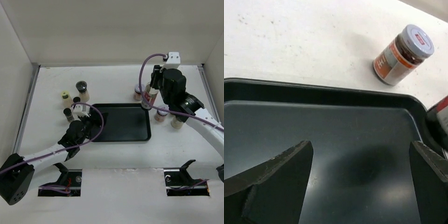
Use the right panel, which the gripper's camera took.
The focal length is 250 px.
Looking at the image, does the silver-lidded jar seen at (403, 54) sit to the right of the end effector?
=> yes
